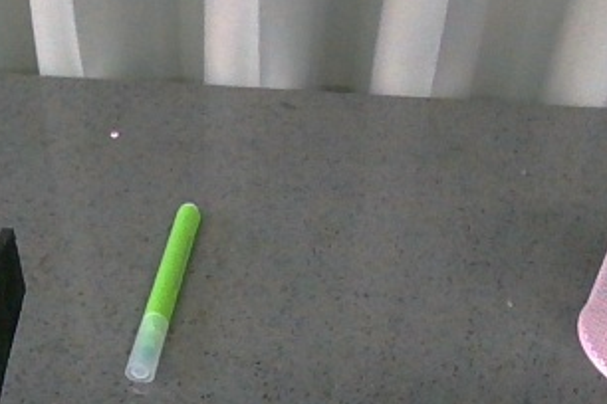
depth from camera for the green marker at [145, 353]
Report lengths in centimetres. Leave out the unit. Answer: 42.7
